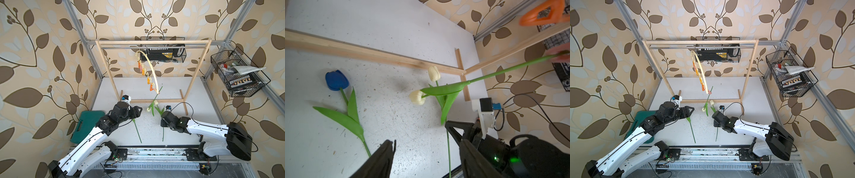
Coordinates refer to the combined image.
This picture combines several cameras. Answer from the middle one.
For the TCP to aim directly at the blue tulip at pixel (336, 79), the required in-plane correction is 19.4 cm left and 0.8 cm up.
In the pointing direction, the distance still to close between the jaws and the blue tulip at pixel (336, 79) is 13.6 cm.
